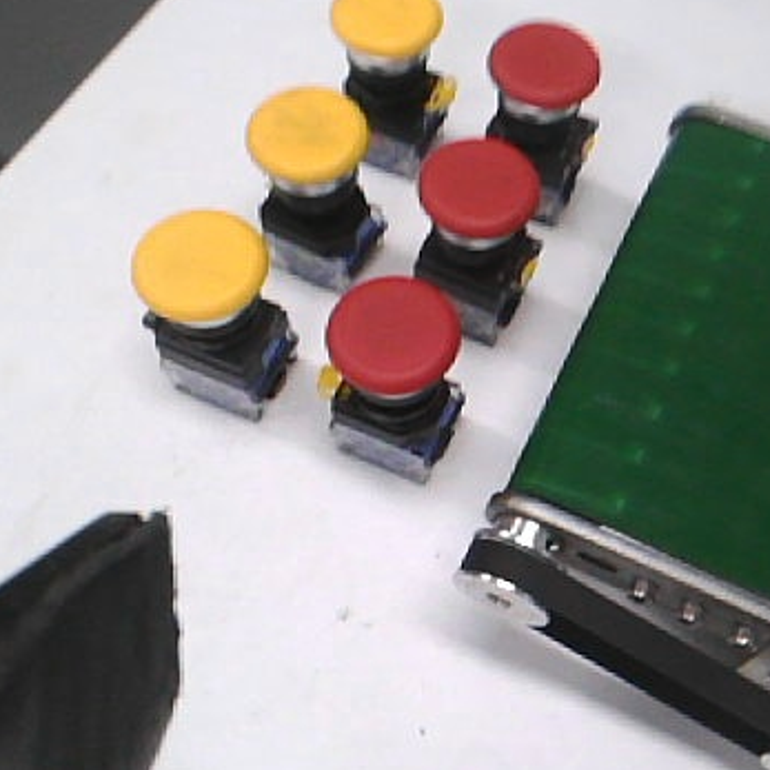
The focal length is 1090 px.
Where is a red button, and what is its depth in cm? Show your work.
Location: (393, 329)
Opposite edges: (327, 337), (460, 337)
Size in the image = 460 - 327 = 133 px
Actual size: about 3.7 cm
Distance from the camera = focal length * actual size / size in the image = 1090 * 3.7 / 133 = 30.3 cm
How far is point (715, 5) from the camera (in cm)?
48.3
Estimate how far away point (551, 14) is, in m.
0.47
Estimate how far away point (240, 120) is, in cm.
43.6
